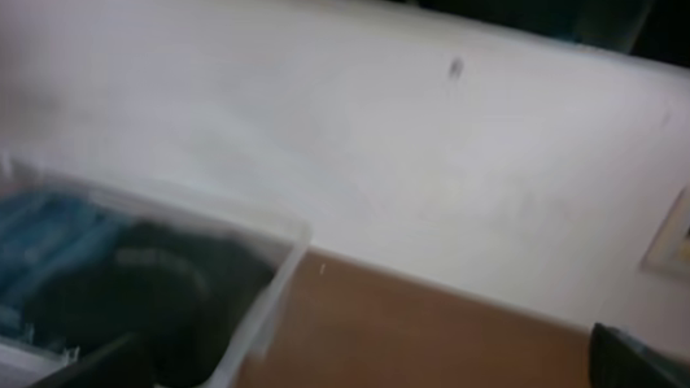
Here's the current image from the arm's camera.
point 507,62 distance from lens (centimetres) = 55.4
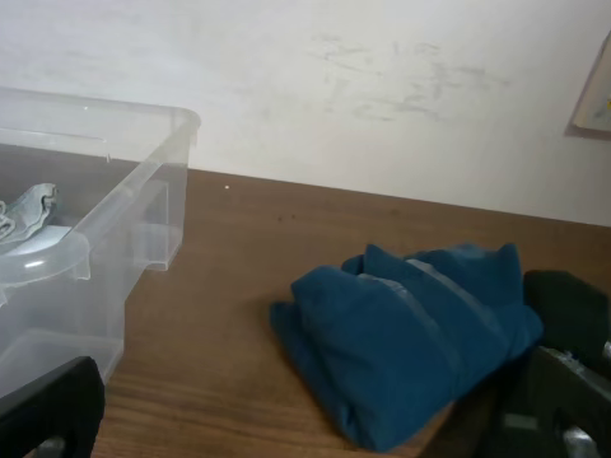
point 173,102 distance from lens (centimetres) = 59.2
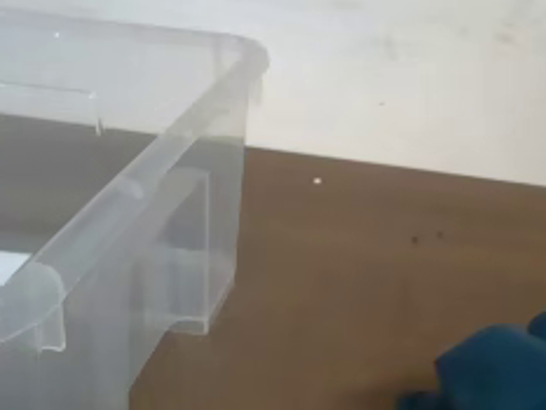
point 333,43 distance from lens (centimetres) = 60.9
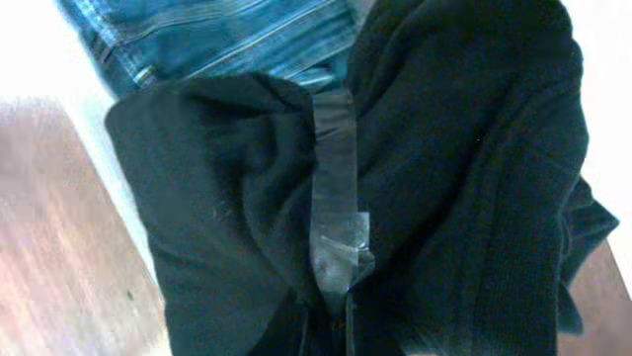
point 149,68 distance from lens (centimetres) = 24.6
